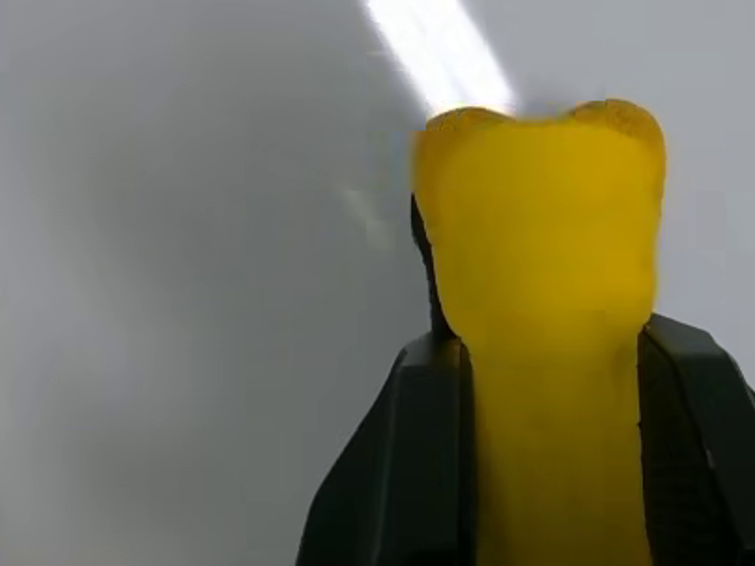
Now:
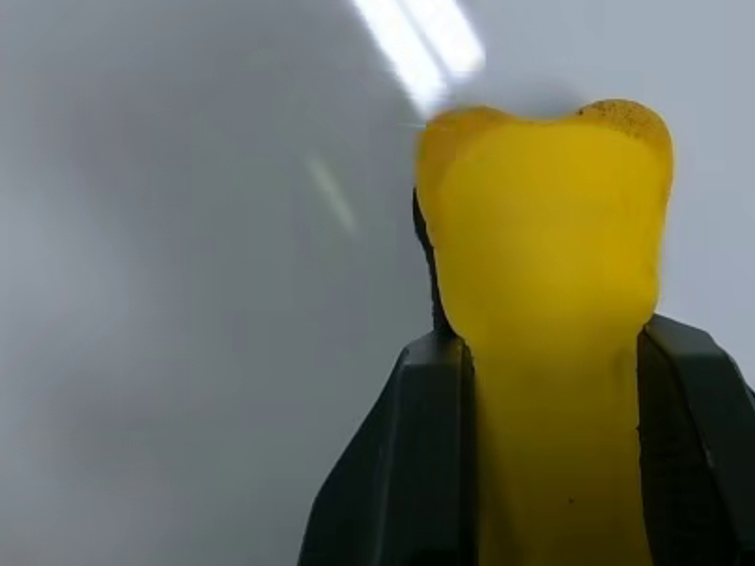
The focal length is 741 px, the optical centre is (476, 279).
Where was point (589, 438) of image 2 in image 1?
moved
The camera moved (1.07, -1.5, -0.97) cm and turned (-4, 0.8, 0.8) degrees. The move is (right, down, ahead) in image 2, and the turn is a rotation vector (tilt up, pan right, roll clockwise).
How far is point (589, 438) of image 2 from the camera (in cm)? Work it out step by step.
Match in image 1: it moved, so can't triangulate
Depth by eye ≈ 8.9 cm
